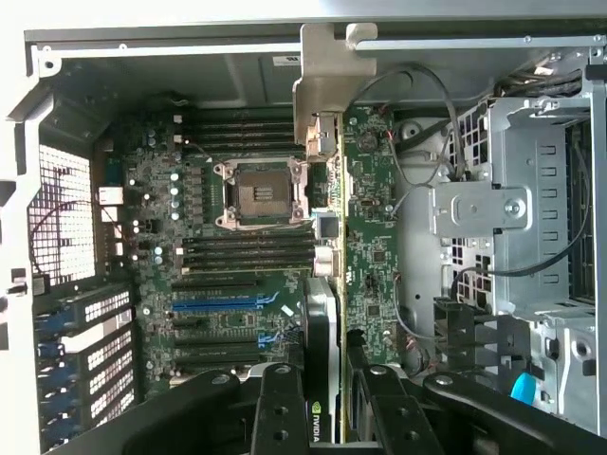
Please check if the CPU socket's width goes beyond 5 centimeters.
Yep.
I want to know how far the CPU socket is from the camera.
39.9 centimeters.
